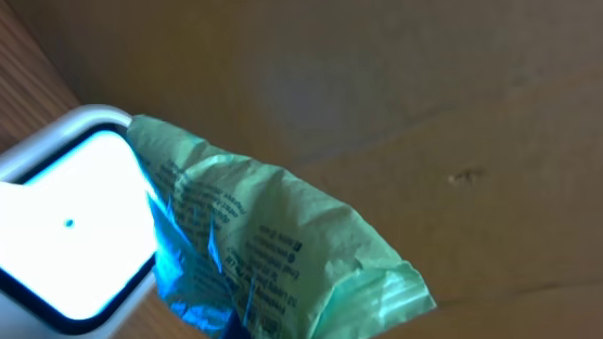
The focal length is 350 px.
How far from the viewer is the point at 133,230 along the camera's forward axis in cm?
17.4

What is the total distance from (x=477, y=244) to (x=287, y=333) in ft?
0.677

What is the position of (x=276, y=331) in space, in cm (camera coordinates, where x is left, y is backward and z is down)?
(0.5, -6.6, 3.1)

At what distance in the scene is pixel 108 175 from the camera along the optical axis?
0.556ft

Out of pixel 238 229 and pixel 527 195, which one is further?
pixel 527 195

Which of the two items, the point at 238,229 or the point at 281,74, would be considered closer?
the point at 238,229

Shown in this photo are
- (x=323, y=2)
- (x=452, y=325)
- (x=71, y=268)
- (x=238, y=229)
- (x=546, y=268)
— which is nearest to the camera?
(x=238, y=229)

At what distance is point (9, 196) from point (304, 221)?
136 mm

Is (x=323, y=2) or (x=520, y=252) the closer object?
(x=323, y=2)

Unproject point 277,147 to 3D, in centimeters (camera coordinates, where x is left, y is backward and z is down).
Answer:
(1.7, -25.0, -1.5)

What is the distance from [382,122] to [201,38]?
13.1 cm

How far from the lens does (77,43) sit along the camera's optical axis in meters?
0.266

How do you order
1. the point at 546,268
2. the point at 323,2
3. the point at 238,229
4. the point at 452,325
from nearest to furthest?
the point at 238,229
the point at 323,2
the point at 546,268
the point at 452,325

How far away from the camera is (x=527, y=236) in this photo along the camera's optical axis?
21.9 cm

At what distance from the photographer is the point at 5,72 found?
0.727 feet

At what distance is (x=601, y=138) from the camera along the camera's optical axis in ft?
0.605

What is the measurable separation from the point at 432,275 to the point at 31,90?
30.5cm

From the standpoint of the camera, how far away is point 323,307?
6.8cm

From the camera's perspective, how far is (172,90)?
255mm

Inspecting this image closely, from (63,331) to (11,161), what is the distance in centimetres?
7.6

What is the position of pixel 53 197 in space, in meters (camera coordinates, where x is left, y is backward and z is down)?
(0.110, -0.153, 0.012)

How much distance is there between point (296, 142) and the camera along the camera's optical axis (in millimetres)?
244

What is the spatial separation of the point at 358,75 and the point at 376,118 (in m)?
0.029
